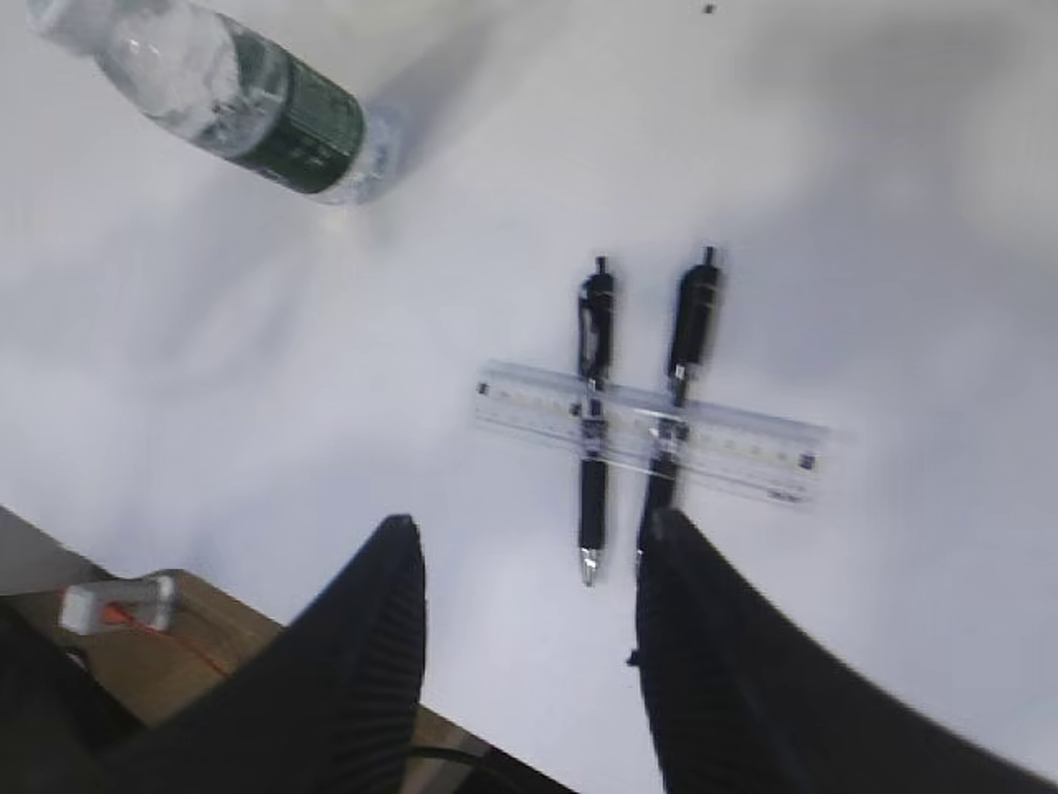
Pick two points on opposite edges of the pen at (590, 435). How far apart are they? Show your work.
Real size ≈ 14.6 cm
Opposite edges: (585, 584), (598, 258)
Size in the image = √((598 − 585)² + (584 − 258)²) = 326 px
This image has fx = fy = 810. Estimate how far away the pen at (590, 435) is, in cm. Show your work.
Depth = focal length × real size / size in the image = 810 × 14.6 / 326 = 36.3 cm
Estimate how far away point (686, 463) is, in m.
0.34
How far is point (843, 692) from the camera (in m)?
0.07
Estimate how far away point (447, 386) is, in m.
0.41
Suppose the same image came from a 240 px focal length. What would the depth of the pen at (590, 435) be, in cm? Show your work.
Depth = focal length × real size / size in the image = 240 × 14.6 / 326 = 10.7 cm
